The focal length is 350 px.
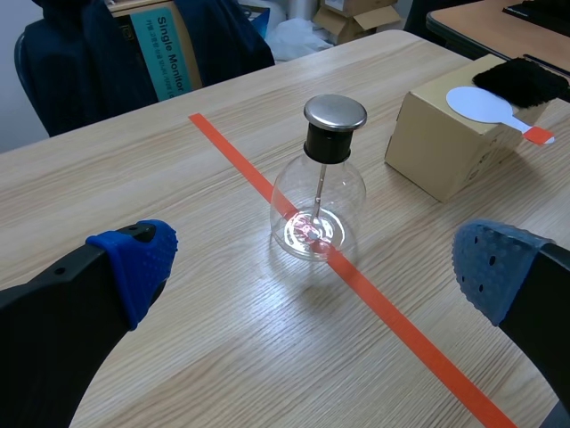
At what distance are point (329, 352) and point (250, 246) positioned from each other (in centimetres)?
13.4

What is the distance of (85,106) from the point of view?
0.542m

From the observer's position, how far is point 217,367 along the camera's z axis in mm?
291

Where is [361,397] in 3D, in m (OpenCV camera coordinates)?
(0.058, 0.141, 0.279)

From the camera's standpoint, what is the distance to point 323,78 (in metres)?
0.598

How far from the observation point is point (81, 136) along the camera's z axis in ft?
1.582

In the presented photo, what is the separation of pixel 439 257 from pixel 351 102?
19.6 cm

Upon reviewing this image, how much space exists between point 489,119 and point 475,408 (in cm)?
27.5

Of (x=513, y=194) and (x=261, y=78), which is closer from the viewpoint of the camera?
(x=513, y=194)

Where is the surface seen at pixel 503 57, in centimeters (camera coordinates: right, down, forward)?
(41.0, -31.2, 65.9)

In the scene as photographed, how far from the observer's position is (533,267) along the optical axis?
0.079 m

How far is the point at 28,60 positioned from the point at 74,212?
0.976ft

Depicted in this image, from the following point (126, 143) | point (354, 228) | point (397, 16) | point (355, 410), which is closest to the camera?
point (355, 410)

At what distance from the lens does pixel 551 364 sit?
0.267 feet

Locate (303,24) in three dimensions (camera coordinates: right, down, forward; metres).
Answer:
(0.090, -1.182, 2.086)

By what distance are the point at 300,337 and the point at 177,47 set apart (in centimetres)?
50.7

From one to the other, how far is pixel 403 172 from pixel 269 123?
20.2cm

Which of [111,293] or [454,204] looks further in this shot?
[454,204]

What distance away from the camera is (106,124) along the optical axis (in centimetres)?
50.1

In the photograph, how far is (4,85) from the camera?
105.8 centimetres

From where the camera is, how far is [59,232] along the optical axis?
0.376m

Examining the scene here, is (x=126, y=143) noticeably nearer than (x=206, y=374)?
No

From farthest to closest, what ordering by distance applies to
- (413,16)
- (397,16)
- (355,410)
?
(397,16) > (413,16) > (355,410)
